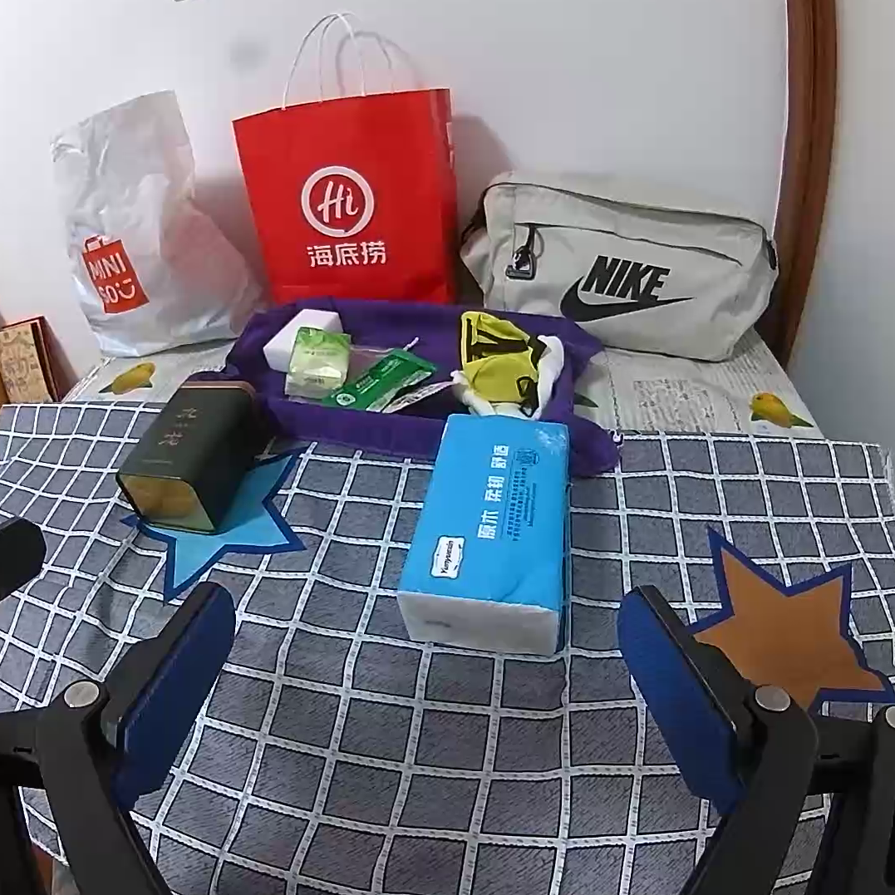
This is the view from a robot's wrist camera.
Q: Which direction, left or right, in the image should the orange star be carried to place it onto the blue tissue pack?
A: left
Q: Would it be false to say the blue tissue pack is to the left of the orange star from the camera's view?
A: no
